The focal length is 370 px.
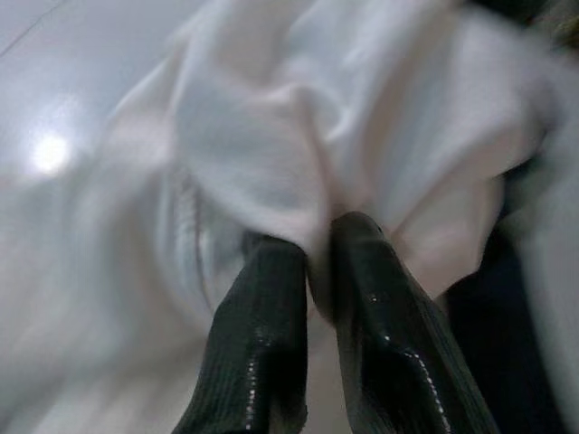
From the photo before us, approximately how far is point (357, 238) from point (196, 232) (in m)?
0.05

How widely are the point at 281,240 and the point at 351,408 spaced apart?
35 millimetres

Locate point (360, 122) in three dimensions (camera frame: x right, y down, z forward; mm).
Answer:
(18, -22, 92)

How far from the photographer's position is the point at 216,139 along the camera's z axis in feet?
0.31

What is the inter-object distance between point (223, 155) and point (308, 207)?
0.03 meters

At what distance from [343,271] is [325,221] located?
13mm

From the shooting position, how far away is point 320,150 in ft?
0.30

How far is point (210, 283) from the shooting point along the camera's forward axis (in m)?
0.10

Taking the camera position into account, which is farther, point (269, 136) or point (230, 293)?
point (269, 136)

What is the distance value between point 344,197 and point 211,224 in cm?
3.6

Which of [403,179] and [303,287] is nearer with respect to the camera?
[303,287]

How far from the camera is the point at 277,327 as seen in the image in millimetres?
60

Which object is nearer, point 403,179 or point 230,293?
point 230,293

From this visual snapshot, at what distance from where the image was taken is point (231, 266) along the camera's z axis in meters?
0.10

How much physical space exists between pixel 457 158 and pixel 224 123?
6.1 cm

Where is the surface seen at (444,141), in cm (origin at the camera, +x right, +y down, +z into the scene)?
(4.1, -1.9, 9.7)

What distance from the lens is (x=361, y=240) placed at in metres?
0.08

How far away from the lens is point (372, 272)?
0.223 feet

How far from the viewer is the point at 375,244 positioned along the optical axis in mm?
75

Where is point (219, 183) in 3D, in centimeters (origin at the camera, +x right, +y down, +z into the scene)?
(-1.7, -0.7, 9.1)

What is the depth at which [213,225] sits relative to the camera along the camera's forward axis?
9.9 centimetres
